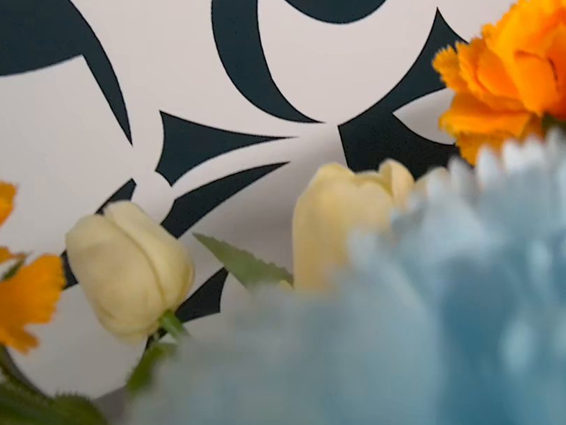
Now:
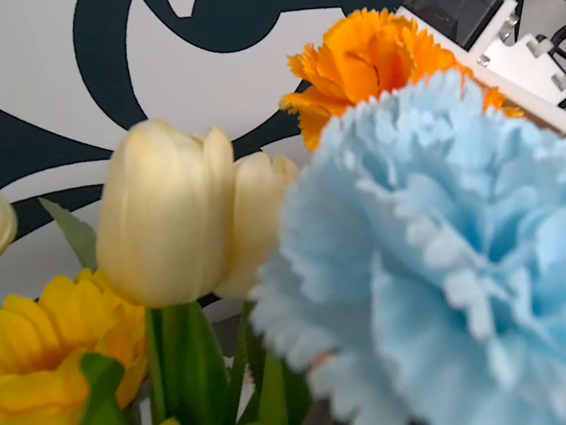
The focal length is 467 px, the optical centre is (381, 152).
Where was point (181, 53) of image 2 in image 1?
[310, 32]
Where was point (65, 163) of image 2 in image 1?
[223, 151]
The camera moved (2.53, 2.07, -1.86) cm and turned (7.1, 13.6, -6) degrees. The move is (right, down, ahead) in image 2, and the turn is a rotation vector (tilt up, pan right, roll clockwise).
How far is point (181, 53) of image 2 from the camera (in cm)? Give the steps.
Same point in image 1: (310, 32)
Lens distortion: small, but non-square pixels can throw off triangulation
Depth by eye: about 39.0 cm
